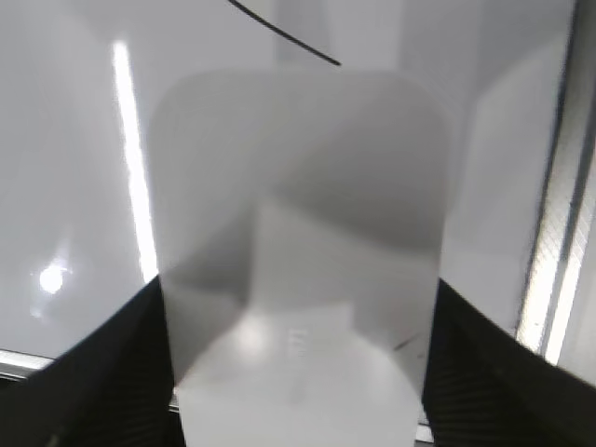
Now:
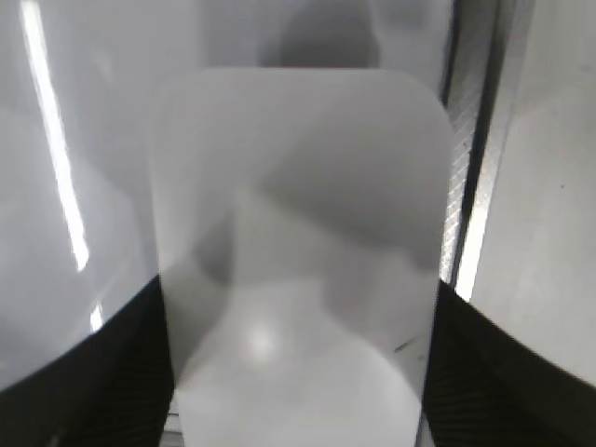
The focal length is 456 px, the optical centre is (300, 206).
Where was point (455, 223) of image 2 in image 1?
[555, 258]
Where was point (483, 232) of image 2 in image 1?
[578, 266]
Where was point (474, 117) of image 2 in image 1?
[574, 176]
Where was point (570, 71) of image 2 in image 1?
out of view
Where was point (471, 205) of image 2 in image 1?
[569, 244]
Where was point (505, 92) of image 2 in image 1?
out of view
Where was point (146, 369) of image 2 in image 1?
on the gripper
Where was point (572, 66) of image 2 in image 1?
out of view
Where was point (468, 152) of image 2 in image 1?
[569, 202]
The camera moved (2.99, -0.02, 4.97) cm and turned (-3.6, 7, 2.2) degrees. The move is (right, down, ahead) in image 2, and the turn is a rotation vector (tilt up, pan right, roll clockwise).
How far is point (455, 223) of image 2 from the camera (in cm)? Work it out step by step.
In image 1: (555, 258)
Lens distortion: small
Without the rotation = (555, 258) rotated by (3.6, -7, -2.2) degrees = (486, 219)
Shift in x = 486 - 455 = 31 px
Pixels from centre = 486 - 300 = 186 px
Depth = (focal length * move right - pixels from centre * move ahead) / shift = (456 * 2.99 - 186 * 4.97) / 31 = (1363.44 - 924.42) / 31 = 439.02 / 31 = 14.2 cm
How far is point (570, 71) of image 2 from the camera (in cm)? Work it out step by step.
In image 1: out of view, so can't triangulate
Depth: about 13.1 cm
